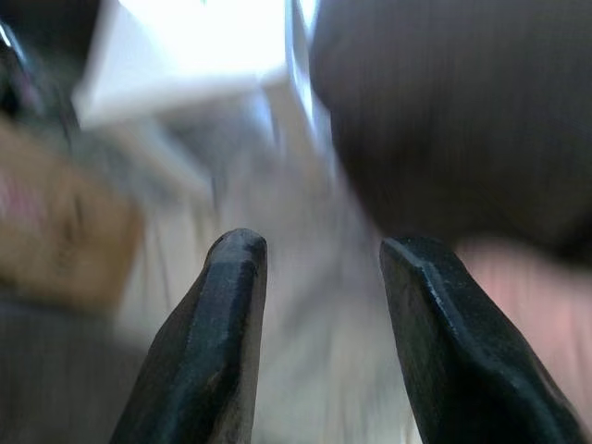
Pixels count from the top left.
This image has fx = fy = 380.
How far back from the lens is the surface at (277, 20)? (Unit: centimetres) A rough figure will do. approx. 49 cm
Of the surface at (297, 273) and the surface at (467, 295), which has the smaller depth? the surface at (467, 295)
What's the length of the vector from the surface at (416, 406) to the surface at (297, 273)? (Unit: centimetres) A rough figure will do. approx. 65 cm
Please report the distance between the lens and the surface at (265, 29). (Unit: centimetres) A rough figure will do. approx. 49 cm
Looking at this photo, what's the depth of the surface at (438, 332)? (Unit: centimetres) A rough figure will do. approx. 6 cm
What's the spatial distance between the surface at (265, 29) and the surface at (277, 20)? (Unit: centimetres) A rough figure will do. approx. 2 cm
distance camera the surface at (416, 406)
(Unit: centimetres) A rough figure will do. approx. 8 cm
